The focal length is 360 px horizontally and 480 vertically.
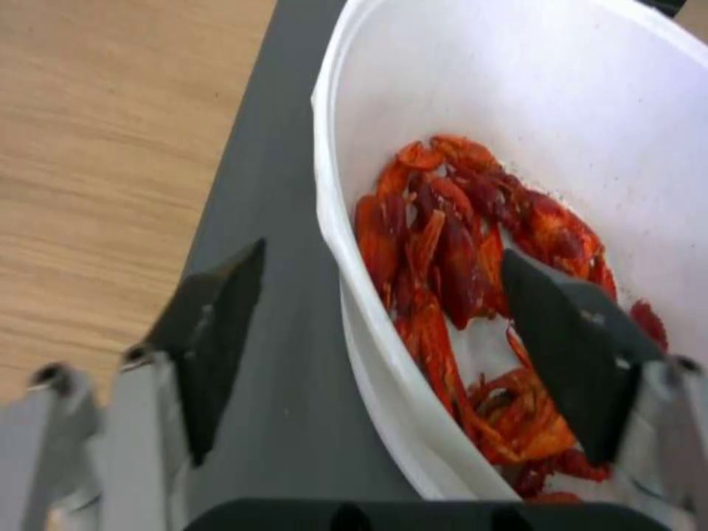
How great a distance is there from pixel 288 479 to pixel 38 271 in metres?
0.154

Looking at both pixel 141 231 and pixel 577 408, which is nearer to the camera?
pixel 577 408

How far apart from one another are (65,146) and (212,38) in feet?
0.409

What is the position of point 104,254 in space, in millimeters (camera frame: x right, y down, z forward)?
(-136, -6, 198)

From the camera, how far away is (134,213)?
0.694ft

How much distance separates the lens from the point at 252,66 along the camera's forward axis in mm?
283

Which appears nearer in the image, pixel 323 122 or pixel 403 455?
pixel 323 122

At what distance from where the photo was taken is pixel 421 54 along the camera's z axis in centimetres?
20.3

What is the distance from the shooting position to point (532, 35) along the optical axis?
8.32 inches

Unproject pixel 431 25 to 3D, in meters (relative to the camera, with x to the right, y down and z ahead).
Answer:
(0.044, -0.100, 0.197)

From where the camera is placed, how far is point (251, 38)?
29.7cm

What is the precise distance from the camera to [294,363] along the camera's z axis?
0.190 metres

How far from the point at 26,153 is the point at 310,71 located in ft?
0.625

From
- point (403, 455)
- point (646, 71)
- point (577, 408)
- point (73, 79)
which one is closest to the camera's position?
point (577, 408)

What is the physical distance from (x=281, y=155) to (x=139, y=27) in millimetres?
149

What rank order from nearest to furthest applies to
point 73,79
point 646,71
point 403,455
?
point 403,455 < point 646,71 < point 73,79

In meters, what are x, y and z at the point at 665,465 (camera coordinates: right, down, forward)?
(0.066, 0.031, 0.074)

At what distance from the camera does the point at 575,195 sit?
22.7 centimetres

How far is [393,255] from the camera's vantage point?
17.8 cm

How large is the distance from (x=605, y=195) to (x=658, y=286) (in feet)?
0.158

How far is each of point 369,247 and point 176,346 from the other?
10.6 centimetres

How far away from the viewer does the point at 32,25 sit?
260mm

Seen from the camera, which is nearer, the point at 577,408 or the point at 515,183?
the point at 577,408
